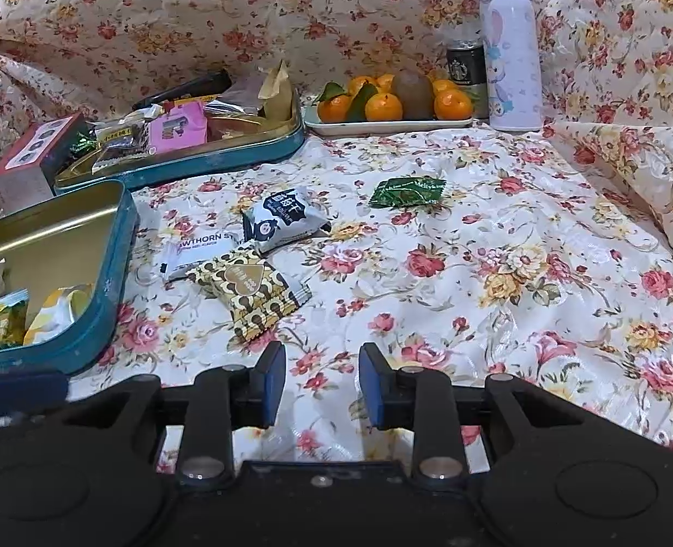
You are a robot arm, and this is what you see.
<question>Is it the case that the sofa at 504,275 lies farther from the camera than the surface at 620,187? Answer yes or no.</question>
<answer>No.</answer>
<question>quick check: the surface at 208,529 or the gold tin at 41,234 closer to cam?</question>
<answer>It looks like the surface at 208,529 is nearer.</answer>
<question>Work out how far the surface at 322,338 is from the camera's viewpoint.</question>
<answer>It's roughly 0.227m from the lens.</answer>
<question>Need the closer of the surface at 392,238 and the surface at 566,112 to the camera.</question>
<answer>The nearer one is the surface at 392,238.</answer>
<question>Tell me how far into the scene the surface at 338,120 sits, measured from the camera.</question>
<answer>Somewhere near 0.429m.</answer>
<question>Can you measure the sofa at 504,275 to the gold tin at 41,234?</question>
<answer>Best guess: 0.436m.</answer>
